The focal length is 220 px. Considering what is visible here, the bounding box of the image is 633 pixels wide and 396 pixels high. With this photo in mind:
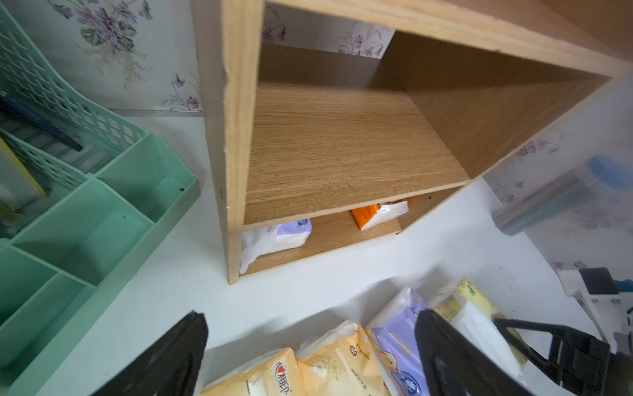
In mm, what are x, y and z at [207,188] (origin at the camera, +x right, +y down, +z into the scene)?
(-176, -10, 372)

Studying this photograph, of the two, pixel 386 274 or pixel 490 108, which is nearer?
pixel 490 108

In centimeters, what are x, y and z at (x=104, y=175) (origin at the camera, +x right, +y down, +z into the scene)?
(-23.8, -2.1, 25.3)

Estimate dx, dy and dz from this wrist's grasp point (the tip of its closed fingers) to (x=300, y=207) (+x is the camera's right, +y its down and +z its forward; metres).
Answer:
(-0.011, -0.040, 0.105)

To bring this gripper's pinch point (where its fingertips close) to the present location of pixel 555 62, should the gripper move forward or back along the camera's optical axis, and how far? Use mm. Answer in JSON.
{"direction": "forward", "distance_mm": 44}

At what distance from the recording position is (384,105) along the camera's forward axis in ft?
1.097

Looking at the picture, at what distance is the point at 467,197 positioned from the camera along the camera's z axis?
1.868 feet

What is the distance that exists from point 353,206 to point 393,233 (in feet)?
0.819

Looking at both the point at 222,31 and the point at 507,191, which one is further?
the point at 507,191

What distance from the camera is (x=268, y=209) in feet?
0.625

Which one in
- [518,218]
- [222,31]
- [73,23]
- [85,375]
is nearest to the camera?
[222,31]

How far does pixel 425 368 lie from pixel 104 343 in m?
0.328

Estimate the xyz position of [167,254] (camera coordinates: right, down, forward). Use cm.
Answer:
(-20.0, 7.6, 30.6)

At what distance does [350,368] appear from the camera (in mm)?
256

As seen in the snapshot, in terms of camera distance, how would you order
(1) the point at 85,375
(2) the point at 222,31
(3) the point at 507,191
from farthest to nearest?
(3) the point at 507,191 → (1) the point at 85,375 → (2) the point at 222,31

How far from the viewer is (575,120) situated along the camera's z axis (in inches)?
20.78

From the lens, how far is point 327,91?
1.019 ft

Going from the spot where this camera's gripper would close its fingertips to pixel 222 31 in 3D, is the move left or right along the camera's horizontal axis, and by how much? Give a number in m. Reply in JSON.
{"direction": "left", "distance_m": 0.027}

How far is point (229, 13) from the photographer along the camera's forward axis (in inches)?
2.46

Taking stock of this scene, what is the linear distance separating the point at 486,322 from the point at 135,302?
0.476 meters

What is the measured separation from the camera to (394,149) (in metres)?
0.287

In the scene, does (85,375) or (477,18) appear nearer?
(477,18)

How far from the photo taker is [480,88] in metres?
0.278

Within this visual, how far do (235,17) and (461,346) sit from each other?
11.7cm

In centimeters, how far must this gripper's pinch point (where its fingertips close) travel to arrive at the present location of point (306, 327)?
24.8

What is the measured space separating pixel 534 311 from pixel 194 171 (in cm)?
70.4

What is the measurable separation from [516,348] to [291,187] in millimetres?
398
